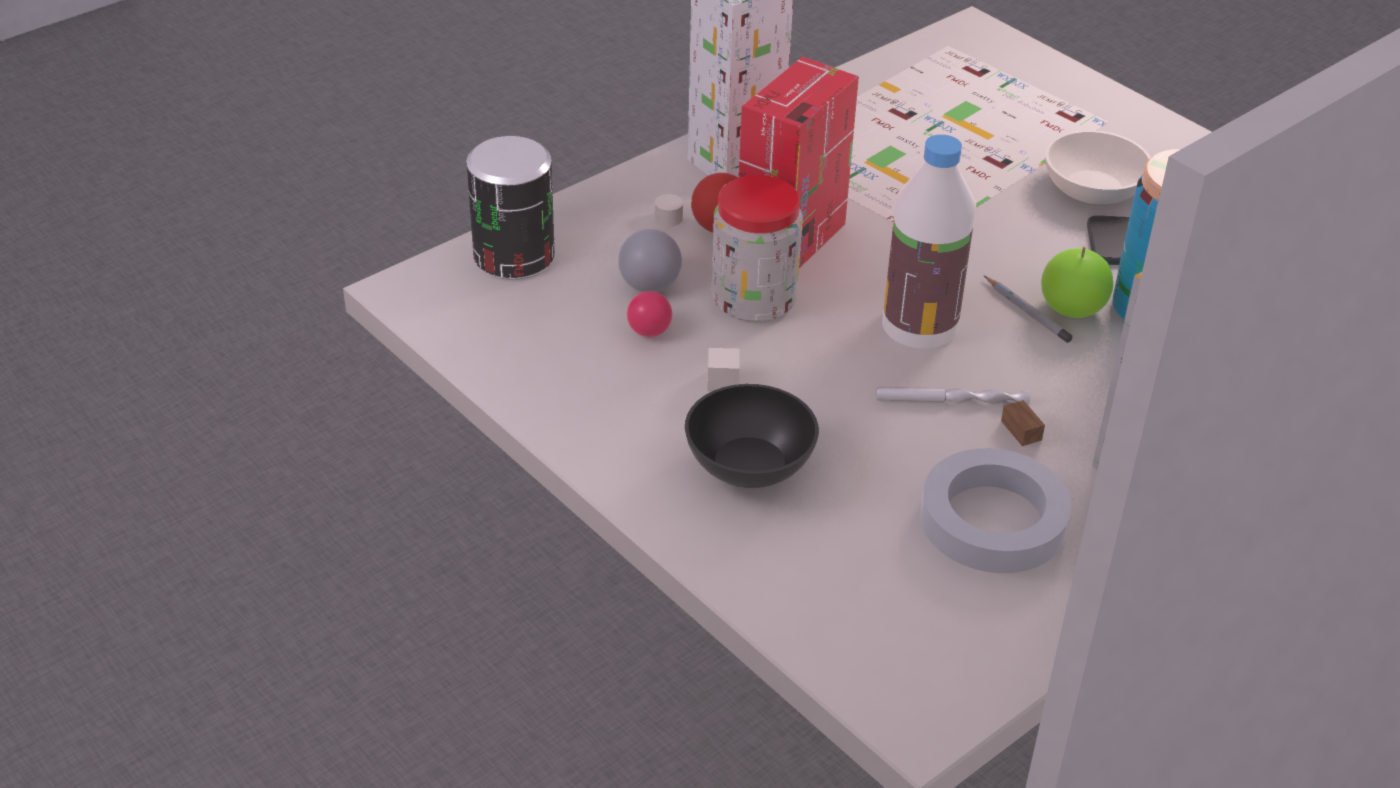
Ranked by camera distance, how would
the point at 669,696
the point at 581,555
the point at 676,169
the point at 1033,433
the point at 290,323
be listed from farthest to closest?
the point at 290,323, the point at 581,555, the point at 669,696, the point at 676,169, the point at 1033,433

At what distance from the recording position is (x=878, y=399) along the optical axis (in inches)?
59.99

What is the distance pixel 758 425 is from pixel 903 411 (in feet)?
0.42

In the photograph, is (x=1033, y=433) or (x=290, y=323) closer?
(x=1033, y=433)

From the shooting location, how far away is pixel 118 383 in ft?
8.05

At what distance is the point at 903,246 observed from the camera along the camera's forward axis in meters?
1.53

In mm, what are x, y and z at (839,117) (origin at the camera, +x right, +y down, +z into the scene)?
(123, -244, 1612)

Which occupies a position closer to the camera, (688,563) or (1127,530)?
(1127,530)

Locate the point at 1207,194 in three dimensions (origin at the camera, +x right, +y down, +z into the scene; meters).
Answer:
(0.226, -0.089, 0.812)

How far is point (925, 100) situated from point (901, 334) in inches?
15.91

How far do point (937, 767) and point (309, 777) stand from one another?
94.7cm

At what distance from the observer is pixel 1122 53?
3.18 meters

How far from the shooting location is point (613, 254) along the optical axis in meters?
1.68

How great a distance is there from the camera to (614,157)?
289.5 centimetres

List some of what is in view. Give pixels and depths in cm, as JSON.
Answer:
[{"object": "jar", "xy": [756, 248], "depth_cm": 154.6}, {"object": "bowl", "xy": [1095, 166], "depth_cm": 179.3}]

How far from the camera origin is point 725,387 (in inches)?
58.07

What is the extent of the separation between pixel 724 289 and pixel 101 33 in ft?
6.42

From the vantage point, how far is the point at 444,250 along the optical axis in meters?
1.67
